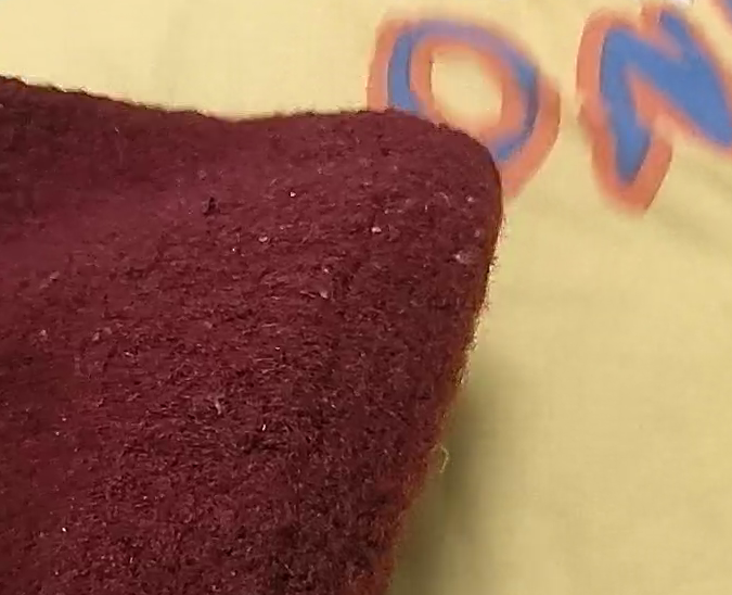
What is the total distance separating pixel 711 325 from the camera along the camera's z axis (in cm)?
21.1

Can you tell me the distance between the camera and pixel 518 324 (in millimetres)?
216

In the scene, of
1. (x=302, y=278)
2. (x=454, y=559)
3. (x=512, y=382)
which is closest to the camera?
(x=302, y=278)

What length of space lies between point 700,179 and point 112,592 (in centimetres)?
25.0

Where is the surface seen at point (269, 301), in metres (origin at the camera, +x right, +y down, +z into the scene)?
(-0.014, 0.001, 0.099)

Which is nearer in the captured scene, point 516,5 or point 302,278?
point 302,278

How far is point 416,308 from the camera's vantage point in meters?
0.105

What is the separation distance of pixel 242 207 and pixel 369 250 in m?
0.025

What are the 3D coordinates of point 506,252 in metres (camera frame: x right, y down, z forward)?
(0.049, -0.017, 0.230)

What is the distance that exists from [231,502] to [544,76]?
248 millimetres

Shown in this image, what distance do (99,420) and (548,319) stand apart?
161mm

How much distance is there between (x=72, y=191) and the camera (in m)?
0.152

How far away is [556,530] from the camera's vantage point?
18.3 centimetres

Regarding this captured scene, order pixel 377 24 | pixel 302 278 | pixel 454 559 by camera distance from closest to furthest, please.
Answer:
pixel 302 278, pixel 454 559, pixel 377 24

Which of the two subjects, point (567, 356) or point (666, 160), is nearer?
point (567, 356)

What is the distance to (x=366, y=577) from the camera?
0.081 metres

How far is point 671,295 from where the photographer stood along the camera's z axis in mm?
217

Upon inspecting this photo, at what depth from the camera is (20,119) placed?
0.547 feet

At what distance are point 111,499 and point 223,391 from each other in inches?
0.83

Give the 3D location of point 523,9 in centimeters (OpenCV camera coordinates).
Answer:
(8.2, -14.0, 29.8)

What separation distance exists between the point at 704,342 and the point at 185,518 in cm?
19.2

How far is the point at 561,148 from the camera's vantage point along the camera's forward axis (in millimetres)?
249

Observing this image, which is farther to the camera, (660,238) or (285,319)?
(660,238)
